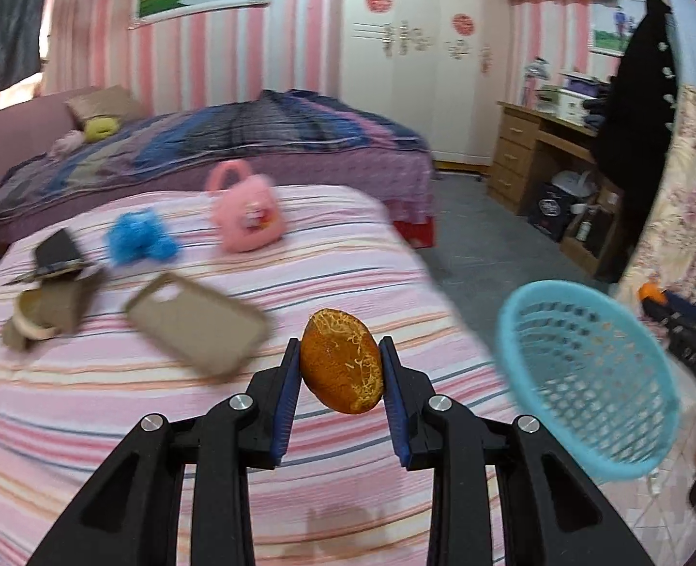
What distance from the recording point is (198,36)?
5.611 ft

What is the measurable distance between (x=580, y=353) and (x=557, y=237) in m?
1.59

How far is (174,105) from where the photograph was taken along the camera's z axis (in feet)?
6.73

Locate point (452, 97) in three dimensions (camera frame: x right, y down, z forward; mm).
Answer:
(890, -1542, 2055)

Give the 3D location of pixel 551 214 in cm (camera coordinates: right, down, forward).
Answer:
(128.3, -41.7, 153.0)

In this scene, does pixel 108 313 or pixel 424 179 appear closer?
pixel 108 313

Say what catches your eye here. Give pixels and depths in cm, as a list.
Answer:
- striped bed (98, 400): 15.6 cm
- blue basket (585, 381): 30.7 cm

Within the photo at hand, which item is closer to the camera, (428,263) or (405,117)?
(428,263)

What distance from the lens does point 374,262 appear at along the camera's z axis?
305 millimetres

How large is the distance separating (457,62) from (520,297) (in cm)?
254.0

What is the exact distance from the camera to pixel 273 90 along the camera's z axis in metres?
2.25

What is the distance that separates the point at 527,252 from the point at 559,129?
2.867 ft

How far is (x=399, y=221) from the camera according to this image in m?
1.01

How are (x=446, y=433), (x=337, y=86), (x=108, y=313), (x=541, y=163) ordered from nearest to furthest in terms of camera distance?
(x=446, y=433) → (x=108, y=313) → (x=541, y=163) → (x=337, y=86)

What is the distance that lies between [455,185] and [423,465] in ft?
7.84

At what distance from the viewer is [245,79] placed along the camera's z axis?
83.19 inches

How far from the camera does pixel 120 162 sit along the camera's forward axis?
714 mm

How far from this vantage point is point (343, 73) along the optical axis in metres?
1.79
